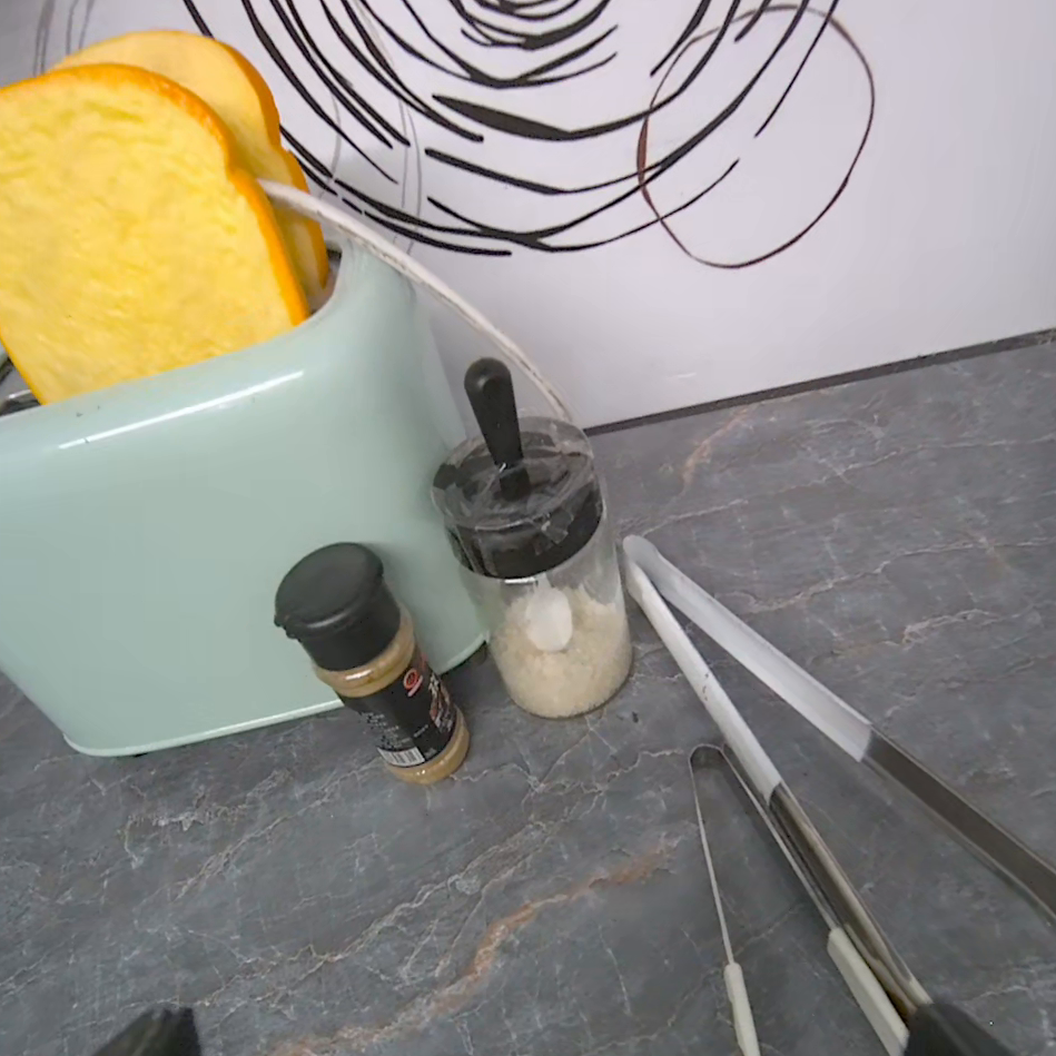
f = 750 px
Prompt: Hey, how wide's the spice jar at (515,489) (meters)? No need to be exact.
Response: 0.06 meters.

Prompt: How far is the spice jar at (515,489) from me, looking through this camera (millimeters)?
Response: 268 millimeters.

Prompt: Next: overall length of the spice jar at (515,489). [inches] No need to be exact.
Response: 6 inches.

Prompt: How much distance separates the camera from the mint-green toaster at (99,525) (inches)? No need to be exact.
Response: 11 inches.

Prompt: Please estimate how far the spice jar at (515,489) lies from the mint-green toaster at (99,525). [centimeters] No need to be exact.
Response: 15 centimeters.

